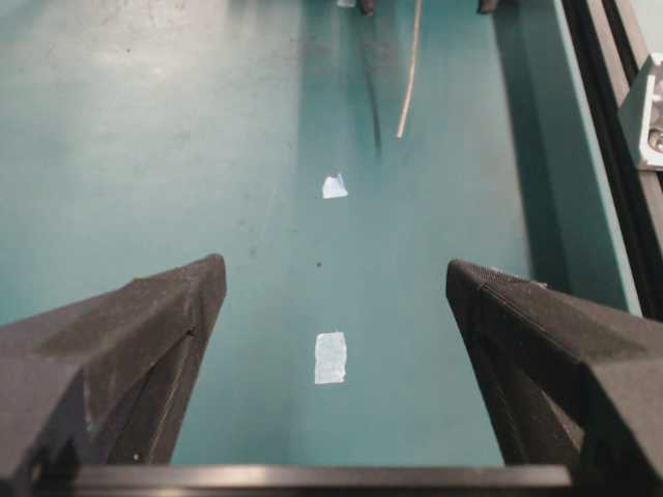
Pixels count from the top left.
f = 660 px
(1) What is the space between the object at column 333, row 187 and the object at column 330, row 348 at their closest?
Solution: about 6cm
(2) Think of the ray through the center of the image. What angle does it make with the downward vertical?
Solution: about 35 deg
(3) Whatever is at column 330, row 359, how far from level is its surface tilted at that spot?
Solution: about 1 deg
